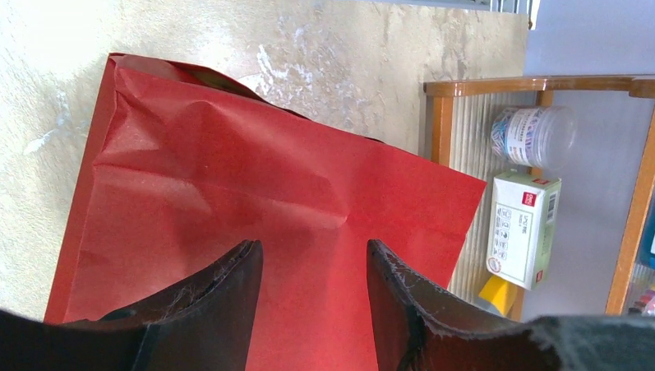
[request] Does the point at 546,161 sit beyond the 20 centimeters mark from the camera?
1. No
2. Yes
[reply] 2.
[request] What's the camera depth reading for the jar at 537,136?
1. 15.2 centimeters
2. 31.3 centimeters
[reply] 2.
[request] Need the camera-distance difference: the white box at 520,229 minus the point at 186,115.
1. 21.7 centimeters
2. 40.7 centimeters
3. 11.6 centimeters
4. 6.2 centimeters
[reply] 1.
